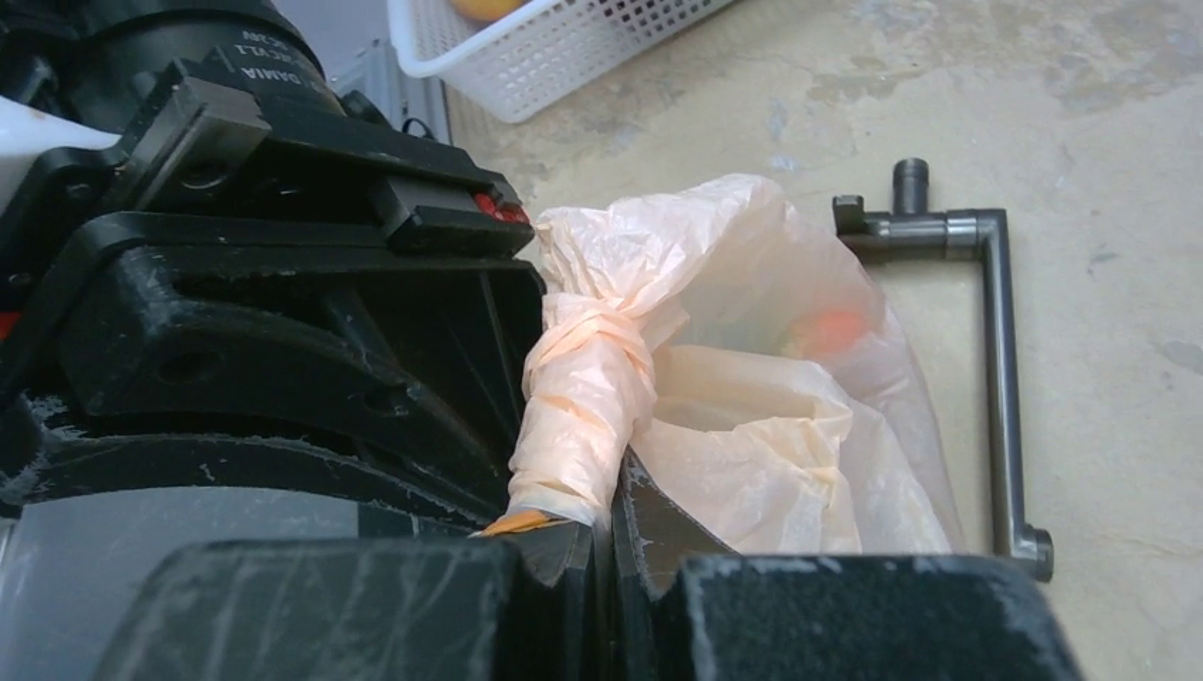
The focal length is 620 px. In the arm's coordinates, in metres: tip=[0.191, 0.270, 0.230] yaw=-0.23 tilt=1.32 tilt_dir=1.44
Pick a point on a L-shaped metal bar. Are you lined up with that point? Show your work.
L-shaped metal bar: pixel (904, 234)
Going straight down, the gripper lands at: (605, 457)
Offset right in the image ≈ 0.105 m
Offset up in the image ≈ 0.171 m
Image right, in the arm's axes = (cos(yaw), sin(yaw)) = (cos(-0.23), sin(-0.23)) = (0.974, -0.228)
Image up, in the arm's axes = (-sin(yaw), cos(yaw)) = (0.228, 0.974)
Move = offset right × image right + offset up × image up = 0.105 × (0.974, -0.228) + 0.171 × (0.228, 0.974) = (0.141, 0.143) m
New position = tip + move = (0.191, 0.270) + (0.141, 0.143) = (0.332, 0.413) m
Distance to move = √(0.141² + 0.143²) = 0.201 m
Lined up (within 0.02 m)? 0.201 ≥ 0.02, so no
